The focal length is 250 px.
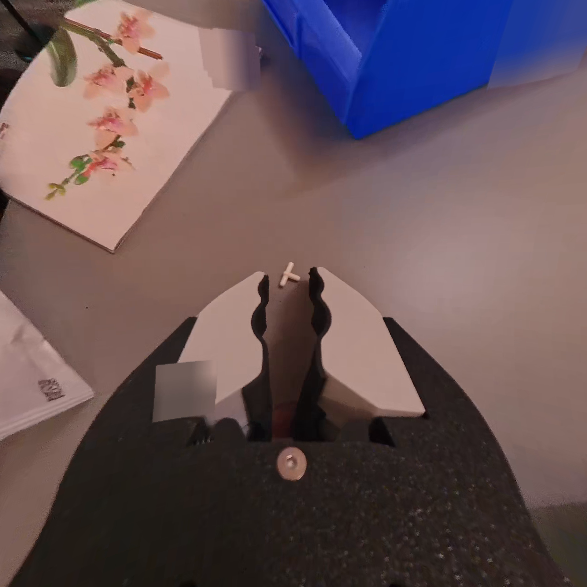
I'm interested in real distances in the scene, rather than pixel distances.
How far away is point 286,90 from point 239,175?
0.273 feet

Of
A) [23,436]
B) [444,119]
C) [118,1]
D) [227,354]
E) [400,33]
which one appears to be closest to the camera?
[227,354]

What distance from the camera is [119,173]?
176 millimetres

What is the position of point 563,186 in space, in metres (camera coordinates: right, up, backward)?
(0.175, 0.069, -0.160)

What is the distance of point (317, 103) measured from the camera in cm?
18.6

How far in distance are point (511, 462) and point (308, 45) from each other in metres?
0.255

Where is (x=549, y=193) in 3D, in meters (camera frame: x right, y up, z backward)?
(0.165, 0.064, -0.159)

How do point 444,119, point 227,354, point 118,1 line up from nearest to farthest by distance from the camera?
point 227,354 → point 444,119 → point 118,1

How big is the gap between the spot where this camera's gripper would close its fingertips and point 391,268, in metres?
0.062

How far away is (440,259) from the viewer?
0.496ft

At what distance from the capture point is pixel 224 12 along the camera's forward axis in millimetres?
215

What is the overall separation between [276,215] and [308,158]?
49 millimetres

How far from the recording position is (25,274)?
0.524 ft

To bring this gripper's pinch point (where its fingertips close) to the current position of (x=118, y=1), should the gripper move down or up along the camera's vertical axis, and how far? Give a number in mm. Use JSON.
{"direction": "up", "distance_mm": 250}

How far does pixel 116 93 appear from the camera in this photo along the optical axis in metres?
0.196

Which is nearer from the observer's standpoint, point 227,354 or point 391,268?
point 227,354

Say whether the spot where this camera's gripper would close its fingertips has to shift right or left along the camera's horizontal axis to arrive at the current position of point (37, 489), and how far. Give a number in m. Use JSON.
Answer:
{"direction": "left", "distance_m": 0.132}

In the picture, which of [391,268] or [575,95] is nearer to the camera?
[391,268]

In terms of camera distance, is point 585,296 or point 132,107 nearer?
point 585,296

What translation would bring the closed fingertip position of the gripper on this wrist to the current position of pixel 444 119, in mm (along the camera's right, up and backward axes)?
(110, 115, -34)

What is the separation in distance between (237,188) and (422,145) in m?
0.132

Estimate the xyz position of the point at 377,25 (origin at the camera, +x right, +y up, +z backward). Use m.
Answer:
(0.035, 0.112, -0.103)

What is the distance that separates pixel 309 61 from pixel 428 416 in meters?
0.205

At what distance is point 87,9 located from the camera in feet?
0.709

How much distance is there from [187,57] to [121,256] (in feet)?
0.578

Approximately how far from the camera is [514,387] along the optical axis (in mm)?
131

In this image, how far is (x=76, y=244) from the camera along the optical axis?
0.164 metres
